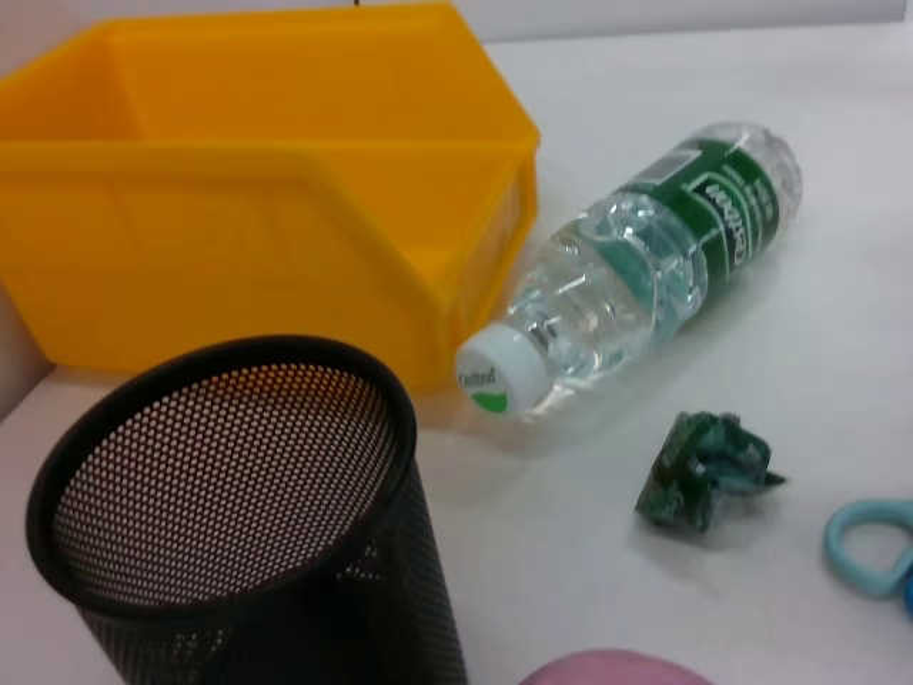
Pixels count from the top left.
**If the image were flipped top to bottom before planning, on which side, right or left, would the bottle seen at (641,286) appear?**
right

**A scanner reads this picture one horizontal line at a time, beginning with the top line. Which of the green plastic wad or the bottle seen at (641,286) does it reach first?**
the bottle

